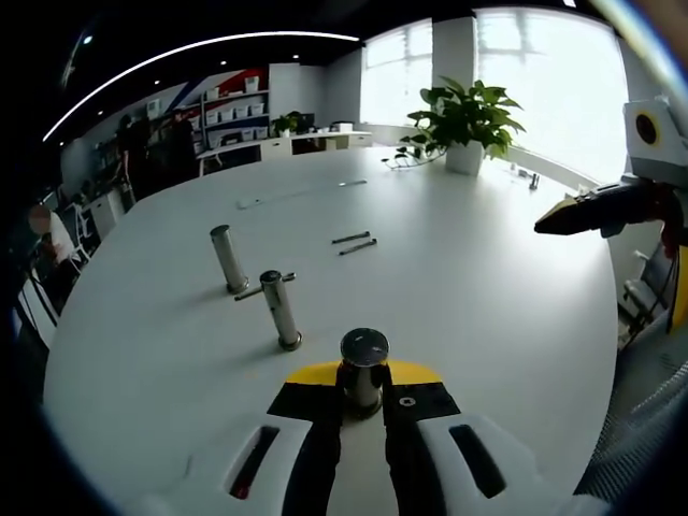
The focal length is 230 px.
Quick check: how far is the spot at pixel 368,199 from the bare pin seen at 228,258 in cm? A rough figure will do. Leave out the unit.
29
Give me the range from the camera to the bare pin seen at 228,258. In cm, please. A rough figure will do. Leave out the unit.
18
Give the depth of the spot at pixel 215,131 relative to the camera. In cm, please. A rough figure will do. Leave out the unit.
345
